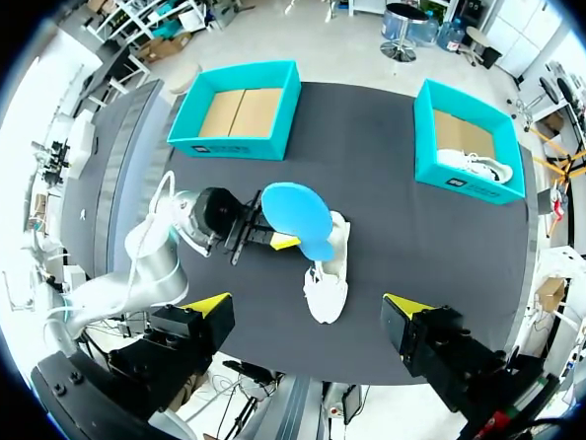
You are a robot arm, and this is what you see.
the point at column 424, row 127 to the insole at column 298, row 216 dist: 488 mm
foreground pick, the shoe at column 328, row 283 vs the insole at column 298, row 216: the insole
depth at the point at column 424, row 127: 451 mm
